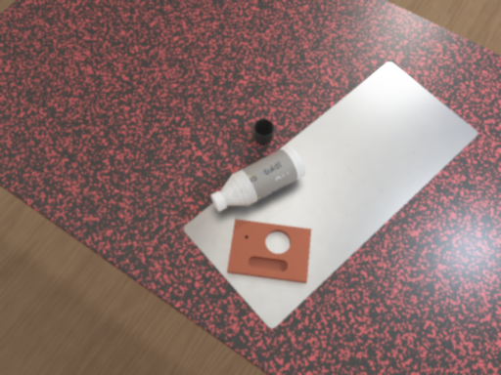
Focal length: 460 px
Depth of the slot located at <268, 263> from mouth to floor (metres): 0.009
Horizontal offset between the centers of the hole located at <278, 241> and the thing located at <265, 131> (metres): 0.197
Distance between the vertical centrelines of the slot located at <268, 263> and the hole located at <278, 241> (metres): 0.040
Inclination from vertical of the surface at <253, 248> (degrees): 90
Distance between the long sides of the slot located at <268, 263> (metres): 0.018
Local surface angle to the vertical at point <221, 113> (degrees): 90
